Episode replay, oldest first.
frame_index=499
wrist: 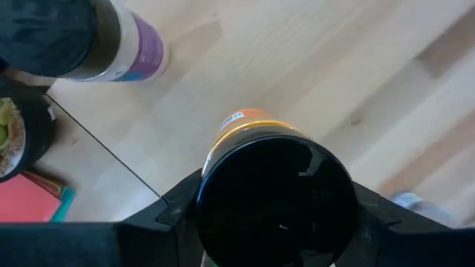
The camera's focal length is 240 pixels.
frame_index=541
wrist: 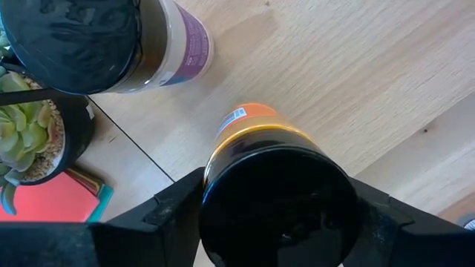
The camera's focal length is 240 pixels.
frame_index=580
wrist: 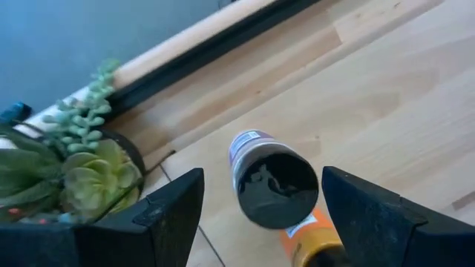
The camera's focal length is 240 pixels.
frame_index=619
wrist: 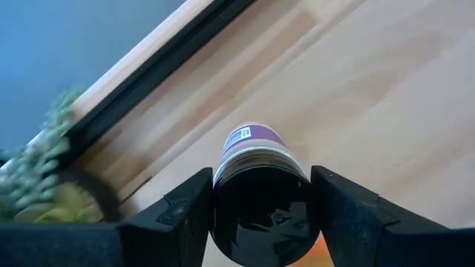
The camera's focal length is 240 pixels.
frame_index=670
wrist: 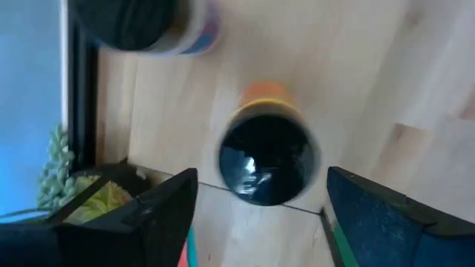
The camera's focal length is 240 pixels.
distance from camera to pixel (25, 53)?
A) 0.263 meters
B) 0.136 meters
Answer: A
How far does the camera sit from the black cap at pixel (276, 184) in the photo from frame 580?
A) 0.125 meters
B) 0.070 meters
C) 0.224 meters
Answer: A
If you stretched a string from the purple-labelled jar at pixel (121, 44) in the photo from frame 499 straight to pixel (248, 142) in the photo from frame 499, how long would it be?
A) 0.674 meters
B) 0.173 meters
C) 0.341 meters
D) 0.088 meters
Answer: D
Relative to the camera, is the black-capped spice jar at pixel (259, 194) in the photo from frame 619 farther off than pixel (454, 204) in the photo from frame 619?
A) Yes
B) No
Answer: B
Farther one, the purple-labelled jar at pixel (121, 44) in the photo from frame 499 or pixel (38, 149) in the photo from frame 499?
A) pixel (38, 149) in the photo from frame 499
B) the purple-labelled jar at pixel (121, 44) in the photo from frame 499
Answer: A
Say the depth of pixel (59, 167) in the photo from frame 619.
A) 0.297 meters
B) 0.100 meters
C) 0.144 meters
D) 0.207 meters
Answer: D
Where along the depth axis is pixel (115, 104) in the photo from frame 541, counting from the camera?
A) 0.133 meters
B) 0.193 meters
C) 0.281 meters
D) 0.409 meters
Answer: B
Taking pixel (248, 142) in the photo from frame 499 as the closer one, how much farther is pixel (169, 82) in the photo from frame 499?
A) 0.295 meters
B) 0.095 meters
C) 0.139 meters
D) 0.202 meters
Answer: C
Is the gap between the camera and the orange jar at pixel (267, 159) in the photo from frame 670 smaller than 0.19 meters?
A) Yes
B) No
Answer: A
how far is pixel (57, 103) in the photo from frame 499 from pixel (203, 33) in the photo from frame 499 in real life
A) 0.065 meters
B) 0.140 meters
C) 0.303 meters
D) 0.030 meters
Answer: B
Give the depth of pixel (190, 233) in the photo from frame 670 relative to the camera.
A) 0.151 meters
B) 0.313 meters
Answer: B
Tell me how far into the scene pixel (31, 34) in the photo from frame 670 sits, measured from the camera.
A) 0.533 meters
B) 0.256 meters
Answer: B
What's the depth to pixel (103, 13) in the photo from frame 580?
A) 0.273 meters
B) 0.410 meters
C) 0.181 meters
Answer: A
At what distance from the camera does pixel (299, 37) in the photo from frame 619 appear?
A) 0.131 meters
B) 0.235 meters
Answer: B
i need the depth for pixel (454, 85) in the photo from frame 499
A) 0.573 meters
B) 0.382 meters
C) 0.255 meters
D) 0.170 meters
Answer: C
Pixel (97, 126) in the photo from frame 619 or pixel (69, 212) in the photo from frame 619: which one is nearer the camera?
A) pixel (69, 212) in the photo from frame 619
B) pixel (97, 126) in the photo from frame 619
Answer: A
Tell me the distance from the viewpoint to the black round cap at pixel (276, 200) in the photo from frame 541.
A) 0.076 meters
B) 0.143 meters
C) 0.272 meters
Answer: A
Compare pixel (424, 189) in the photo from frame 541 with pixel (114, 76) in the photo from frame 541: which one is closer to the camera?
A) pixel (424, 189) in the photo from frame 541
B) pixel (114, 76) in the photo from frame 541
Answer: B
